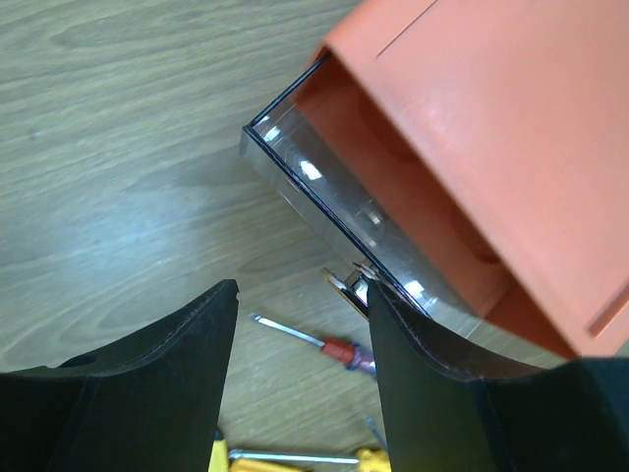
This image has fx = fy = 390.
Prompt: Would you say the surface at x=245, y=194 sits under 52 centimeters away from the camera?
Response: Yes

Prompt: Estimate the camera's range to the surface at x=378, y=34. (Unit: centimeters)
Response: Approx. 11.7 centimeters

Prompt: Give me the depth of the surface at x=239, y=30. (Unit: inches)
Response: Approx. 9.7 inches

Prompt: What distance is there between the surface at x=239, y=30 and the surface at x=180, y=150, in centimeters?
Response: Approx. 8.6 centimeters

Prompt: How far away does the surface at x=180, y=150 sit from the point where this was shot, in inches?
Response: Approx. 9.7 inches

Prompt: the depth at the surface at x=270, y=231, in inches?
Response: Approx. 10.4 inches

